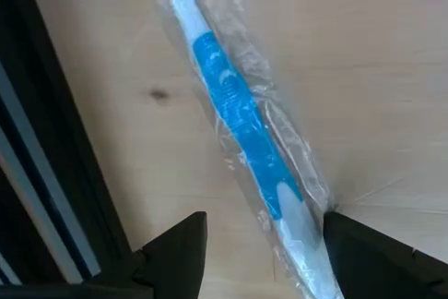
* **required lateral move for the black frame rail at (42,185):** Left.
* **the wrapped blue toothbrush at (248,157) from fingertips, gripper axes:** 6 millimeters to the left / 24 millimeters up / 0 millimeters forward.
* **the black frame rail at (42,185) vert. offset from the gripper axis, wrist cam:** 9 millimeters up.
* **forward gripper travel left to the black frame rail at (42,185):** 13 millimeters.
